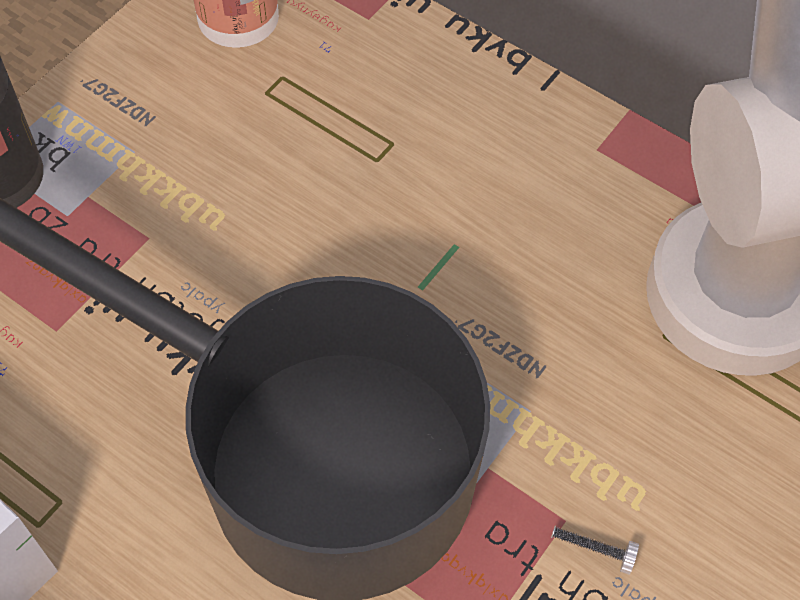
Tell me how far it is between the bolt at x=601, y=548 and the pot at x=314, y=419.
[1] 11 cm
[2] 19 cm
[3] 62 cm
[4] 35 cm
2
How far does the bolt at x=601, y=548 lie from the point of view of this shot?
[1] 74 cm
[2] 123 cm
1
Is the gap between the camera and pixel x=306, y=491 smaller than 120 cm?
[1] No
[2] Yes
2
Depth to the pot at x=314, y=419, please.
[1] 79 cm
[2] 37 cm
1
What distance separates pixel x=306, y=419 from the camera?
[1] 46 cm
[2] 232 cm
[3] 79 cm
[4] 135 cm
3
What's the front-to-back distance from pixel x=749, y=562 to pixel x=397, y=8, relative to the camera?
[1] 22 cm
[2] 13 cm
1
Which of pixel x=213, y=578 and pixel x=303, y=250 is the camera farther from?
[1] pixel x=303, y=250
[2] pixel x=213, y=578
1
